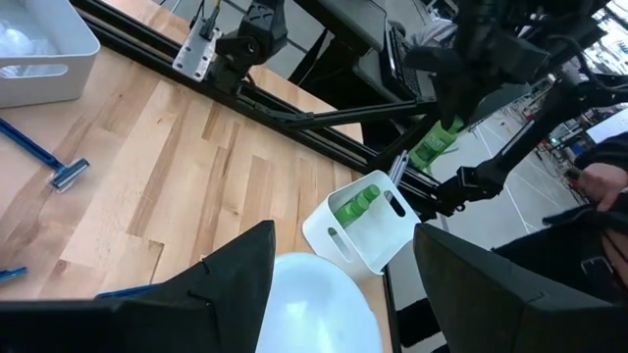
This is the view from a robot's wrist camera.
Q: what depth is point x=73, y=120 at
No need to be exact.
A: The camera is 15 inches from point x=73, y=120.
Q: Which is nearest the camera out of point x=417, y=73 and point x=232, y=144?
A: Closer: point x=232, y=144
Q: I need to know: is point x=483, y=188 nearer the camera than point x=266, y=157 is?
A: no
Q: Depth of point x=74, y=189 from the viewer? No need to be exact.
A: Roughly 14 inches.
